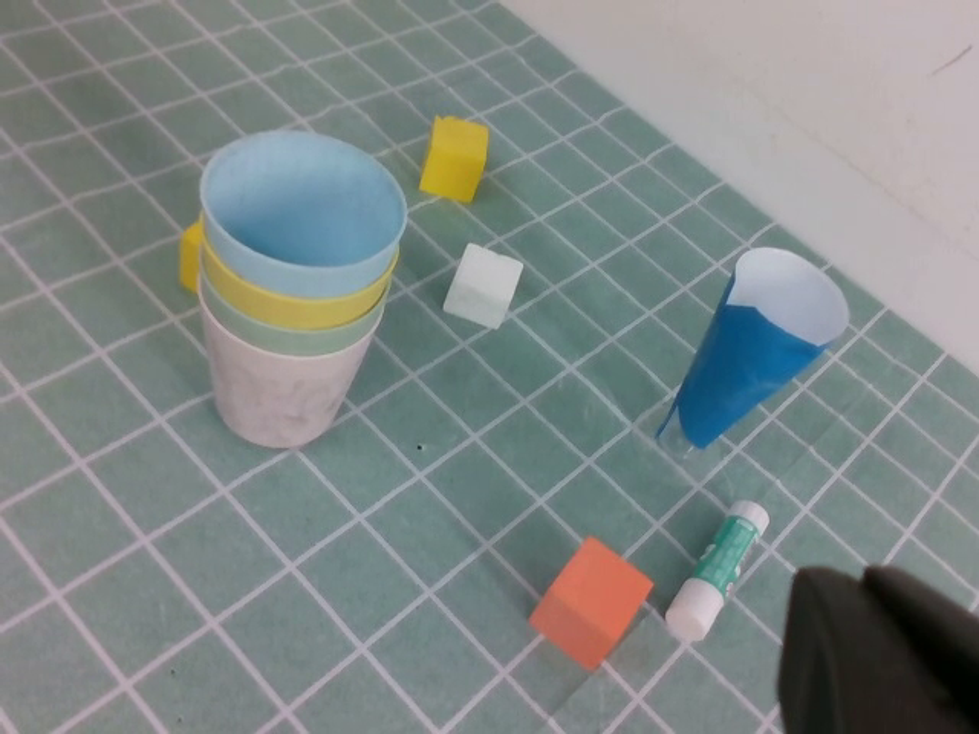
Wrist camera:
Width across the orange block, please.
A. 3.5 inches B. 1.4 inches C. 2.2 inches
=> B
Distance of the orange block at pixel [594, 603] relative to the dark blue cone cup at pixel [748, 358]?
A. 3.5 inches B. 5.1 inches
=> B
